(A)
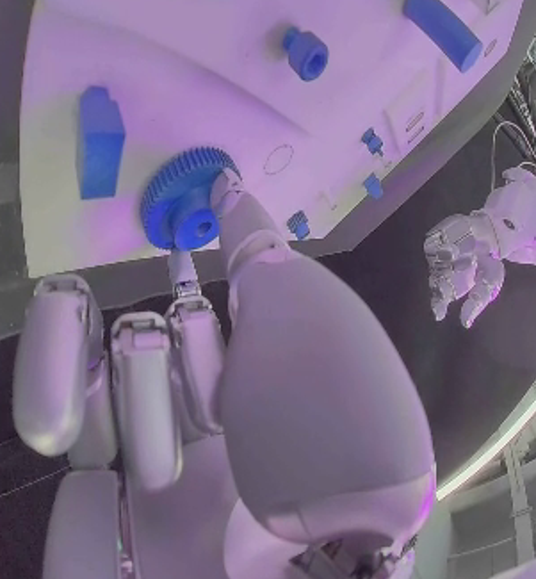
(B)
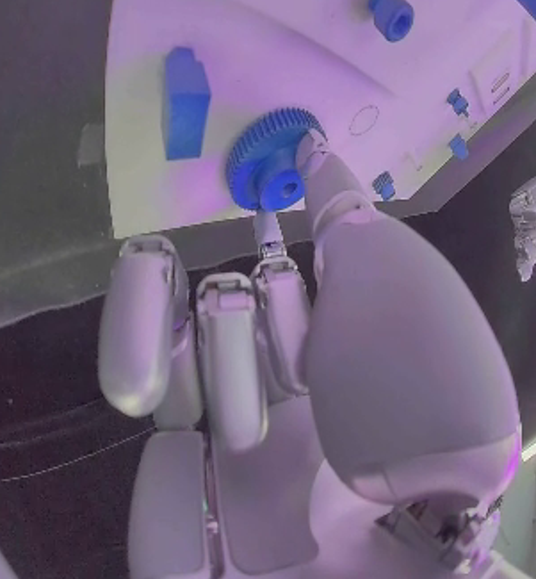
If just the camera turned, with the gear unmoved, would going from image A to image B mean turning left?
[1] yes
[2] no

[1]

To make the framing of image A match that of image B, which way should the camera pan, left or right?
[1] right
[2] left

[2]

